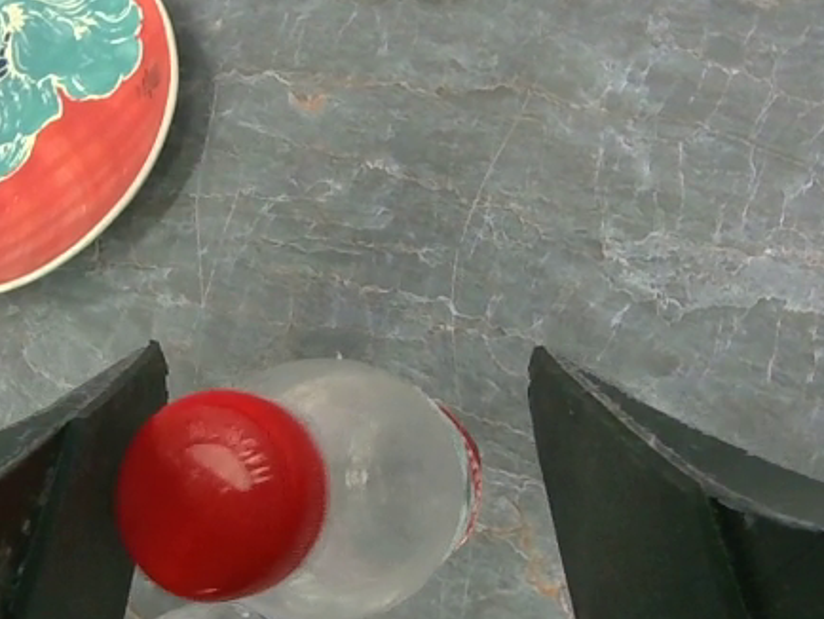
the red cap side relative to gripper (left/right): Left
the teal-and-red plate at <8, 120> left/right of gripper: Left
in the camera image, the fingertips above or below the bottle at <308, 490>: Above
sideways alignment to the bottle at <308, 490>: Left by 0.6cm
